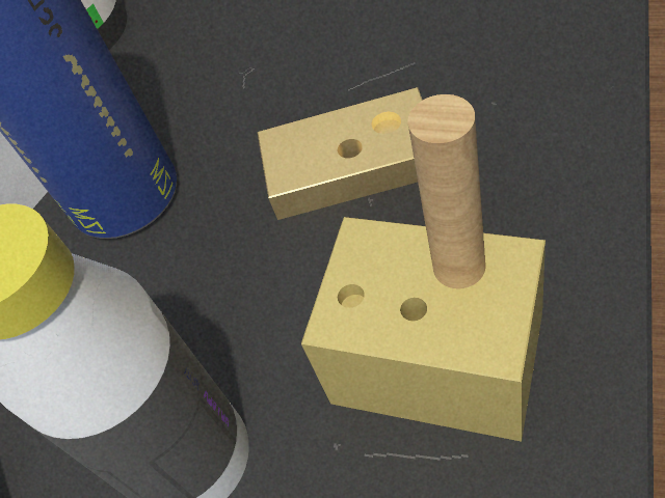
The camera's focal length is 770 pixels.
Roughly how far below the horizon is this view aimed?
About 53 degrees

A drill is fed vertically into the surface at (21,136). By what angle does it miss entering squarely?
About 90 degrees

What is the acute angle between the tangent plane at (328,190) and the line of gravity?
About 0 degrees

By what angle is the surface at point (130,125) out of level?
About 90 degrees

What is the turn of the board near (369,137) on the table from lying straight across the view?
About 10 degrees

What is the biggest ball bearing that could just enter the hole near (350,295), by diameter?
About 1 centimeter

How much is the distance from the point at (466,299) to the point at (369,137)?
About 11 centimeters

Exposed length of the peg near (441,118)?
About 7 centimeters

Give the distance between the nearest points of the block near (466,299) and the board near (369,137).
About 5 centimeters

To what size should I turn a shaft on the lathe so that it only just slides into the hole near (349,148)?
About 1 centimeter

